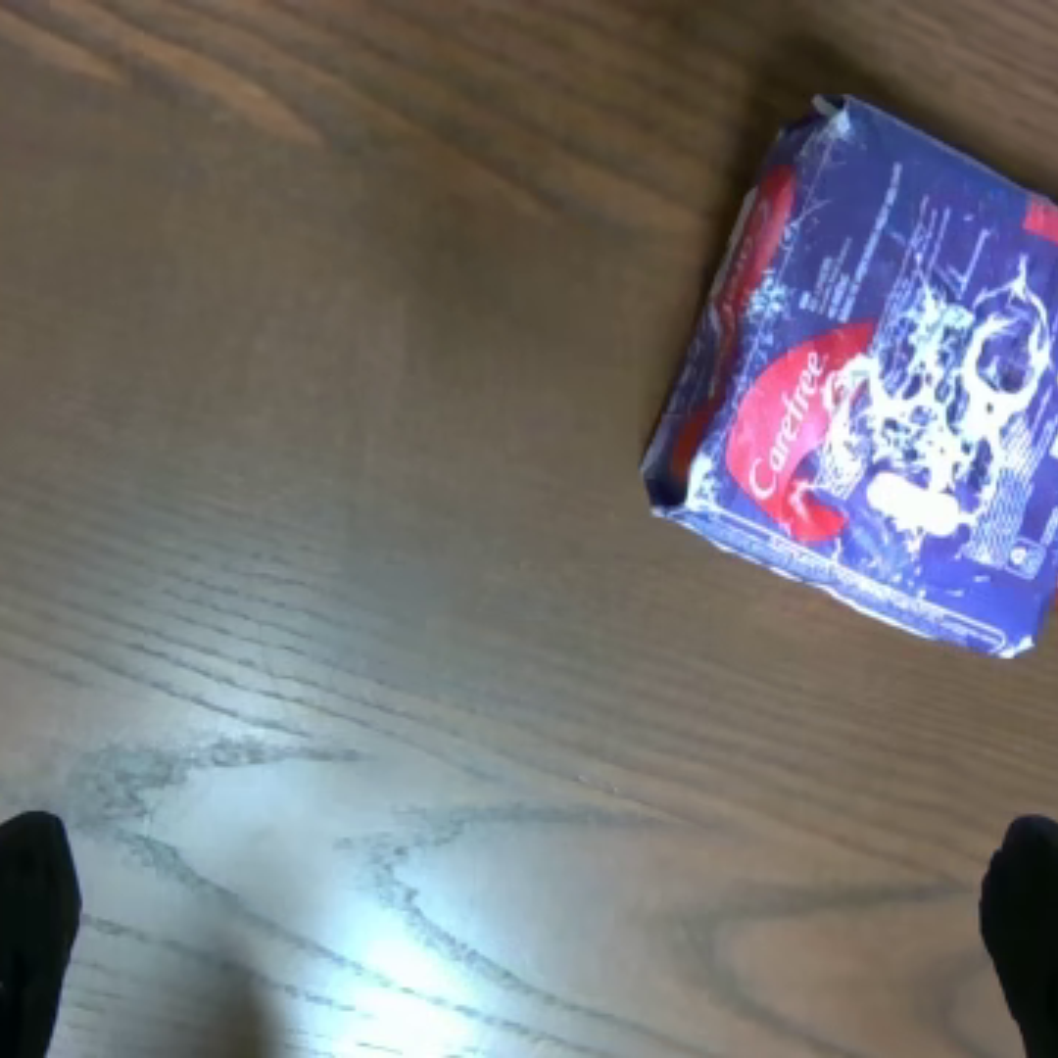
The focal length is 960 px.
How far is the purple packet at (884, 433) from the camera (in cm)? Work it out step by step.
True size ≈ 12.3 cm
Edge pixels: (822, 586), (991, 172)
Size in the image = sqrt((991 - 822)^2 + (586 - 172)^2) = 447 px
Depth = focal length * true size / size in the image = 960 * 12.3 / 447 = 26.4 cm
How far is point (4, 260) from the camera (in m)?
0.283
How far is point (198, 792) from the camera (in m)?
0.307
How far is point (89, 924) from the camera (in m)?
0.308
